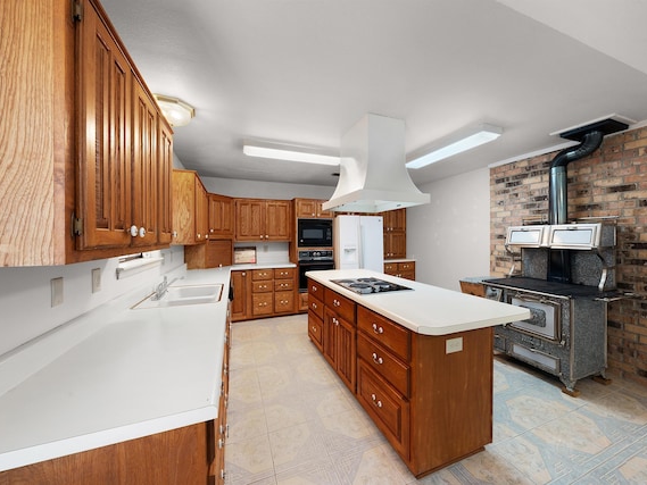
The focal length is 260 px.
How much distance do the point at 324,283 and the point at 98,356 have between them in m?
1.87

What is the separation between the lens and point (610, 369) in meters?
2.57

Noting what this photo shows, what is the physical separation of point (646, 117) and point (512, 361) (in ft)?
8.87

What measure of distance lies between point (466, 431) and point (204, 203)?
354 cm

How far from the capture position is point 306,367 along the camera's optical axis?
2792 millimetres

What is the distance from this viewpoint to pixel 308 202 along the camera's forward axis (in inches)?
186

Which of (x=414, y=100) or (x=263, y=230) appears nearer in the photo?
(x=414, y=100)

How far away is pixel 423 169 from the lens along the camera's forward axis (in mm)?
4142

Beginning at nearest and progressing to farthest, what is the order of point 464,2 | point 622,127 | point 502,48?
point 464,2
point 502,48
point 622,127

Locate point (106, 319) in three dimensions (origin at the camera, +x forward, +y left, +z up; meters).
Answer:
(1.58, 1.27, -0.46)

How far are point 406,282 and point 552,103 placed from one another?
6.51 feet

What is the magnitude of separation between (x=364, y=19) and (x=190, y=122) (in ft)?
6.14

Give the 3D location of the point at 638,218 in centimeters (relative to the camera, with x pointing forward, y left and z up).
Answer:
(238, -306, 23)

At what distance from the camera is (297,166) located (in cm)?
389

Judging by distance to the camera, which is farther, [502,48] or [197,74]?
[197,74]

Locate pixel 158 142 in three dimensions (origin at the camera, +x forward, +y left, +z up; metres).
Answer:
(1.56, 0.96, 0.59)

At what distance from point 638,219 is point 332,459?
3479 mm

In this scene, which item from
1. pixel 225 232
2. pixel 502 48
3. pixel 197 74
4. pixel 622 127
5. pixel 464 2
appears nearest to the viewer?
pixel 464 2

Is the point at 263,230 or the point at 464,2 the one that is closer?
the point at 464,2

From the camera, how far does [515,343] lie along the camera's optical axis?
266cm

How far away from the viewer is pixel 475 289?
10.2 ft

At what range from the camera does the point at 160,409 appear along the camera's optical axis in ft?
2.55

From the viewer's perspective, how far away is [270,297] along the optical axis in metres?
4.51
